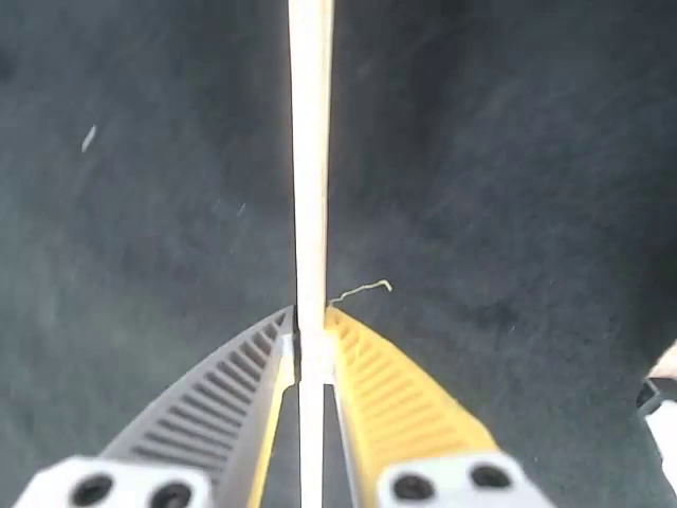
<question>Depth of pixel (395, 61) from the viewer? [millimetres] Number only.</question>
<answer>133</answer>
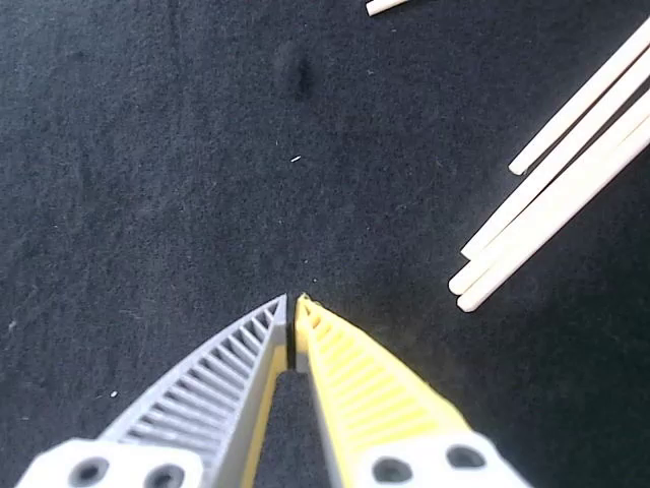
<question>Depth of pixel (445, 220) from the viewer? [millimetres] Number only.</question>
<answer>153</answer>
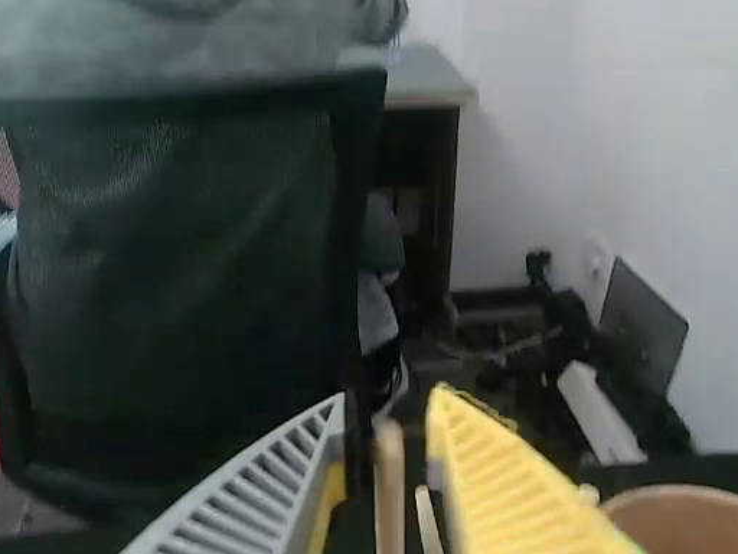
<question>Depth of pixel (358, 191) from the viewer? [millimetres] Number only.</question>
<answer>679</answer>
